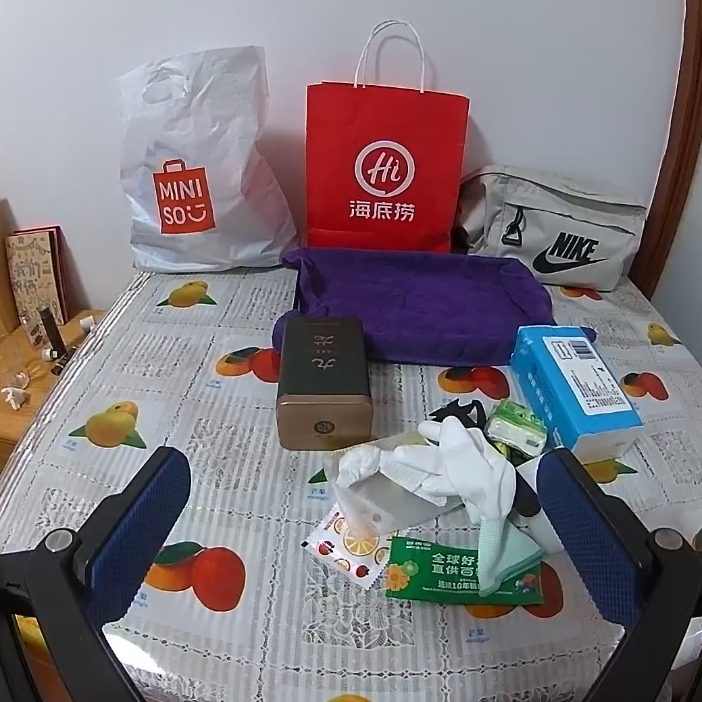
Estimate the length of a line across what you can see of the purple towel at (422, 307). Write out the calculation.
Physical size ~ 33.9 cm
Opposite edges: (296, 298), (552, 317)
Size in the image = sqrt((552 - 296)**2 + (317 - 298)**2) = 257 px
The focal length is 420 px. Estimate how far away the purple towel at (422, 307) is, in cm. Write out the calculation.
Depth = focal length * physical size / size in the image = 420 * 33.9 / 257 = 55.4 cm
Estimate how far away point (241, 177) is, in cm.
48.6
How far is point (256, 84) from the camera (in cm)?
44.6
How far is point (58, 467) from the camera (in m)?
0.299
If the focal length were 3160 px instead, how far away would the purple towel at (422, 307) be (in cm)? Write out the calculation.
Depth = focal length * physical size / size in the image = 3160 * 33.9 / 257 = 416.8 cm
